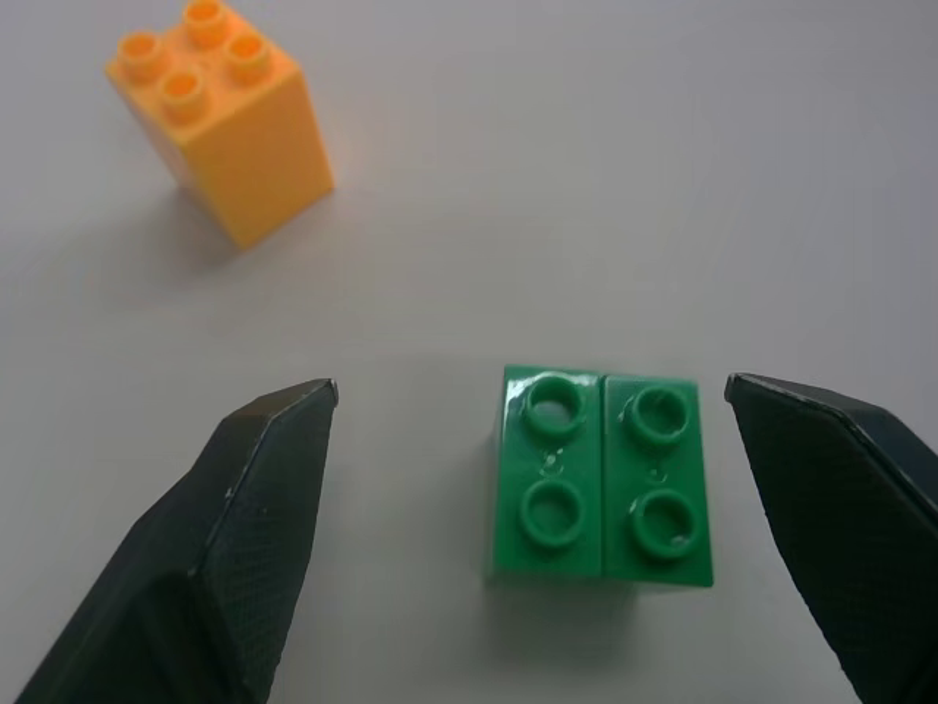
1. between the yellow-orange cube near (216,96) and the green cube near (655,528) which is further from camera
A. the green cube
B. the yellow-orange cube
B
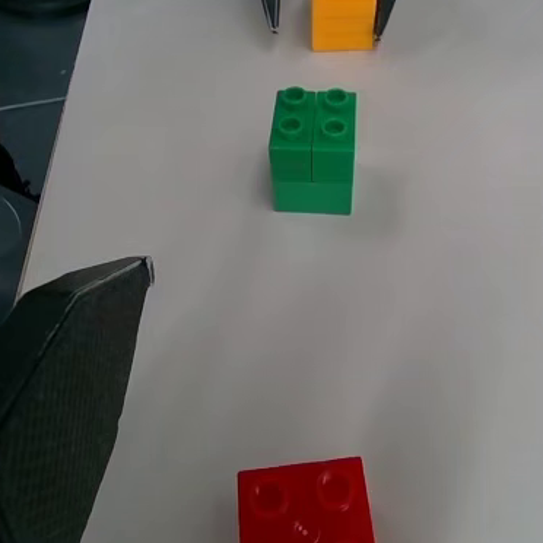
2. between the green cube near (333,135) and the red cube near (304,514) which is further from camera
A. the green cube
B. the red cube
A
